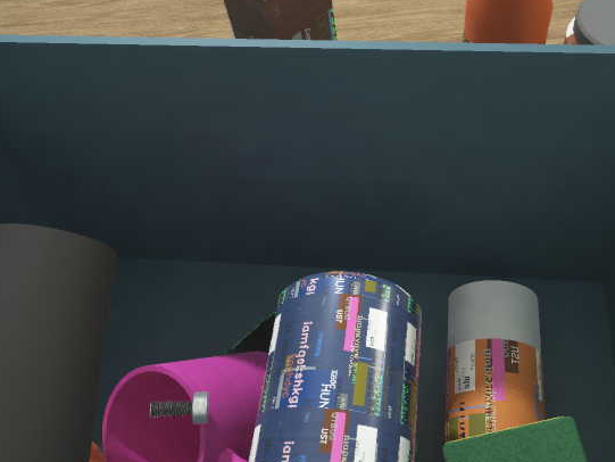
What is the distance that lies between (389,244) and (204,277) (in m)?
0.15

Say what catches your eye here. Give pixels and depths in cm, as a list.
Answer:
- mug (174,440): 38.5 cm
- bolt (182,407): 30.6 cm

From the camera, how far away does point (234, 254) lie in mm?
482

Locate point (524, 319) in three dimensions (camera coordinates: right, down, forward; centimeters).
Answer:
(13.6, 5.5, 37.6)

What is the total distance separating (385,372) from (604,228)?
0.20 metres

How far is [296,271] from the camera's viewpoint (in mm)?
482

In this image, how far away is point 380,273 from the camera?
0.47 meters

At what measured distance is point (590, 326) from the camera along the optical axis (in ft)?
1.39

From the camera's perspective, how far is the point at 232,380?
1.145 feet

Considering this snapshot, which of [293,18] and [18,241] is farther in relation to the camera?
[293,18]

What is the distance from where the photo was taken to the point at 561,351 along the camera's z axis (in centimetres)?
41.6

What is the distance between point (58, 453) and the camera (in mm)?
251

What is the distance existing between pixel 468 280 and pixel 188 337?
0.695 ft

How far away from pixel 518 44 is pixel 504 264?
19.9cm

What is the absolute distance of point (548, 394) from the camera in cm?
40.2

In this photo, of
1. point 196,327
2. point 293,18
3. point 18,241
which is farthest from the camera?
point 196,327

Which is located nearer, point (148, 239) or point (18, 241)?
point (18, 241)

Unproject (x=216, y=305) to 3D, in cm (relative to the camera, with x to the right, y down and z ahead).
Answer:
(-6.8, 5.6, 47.6)
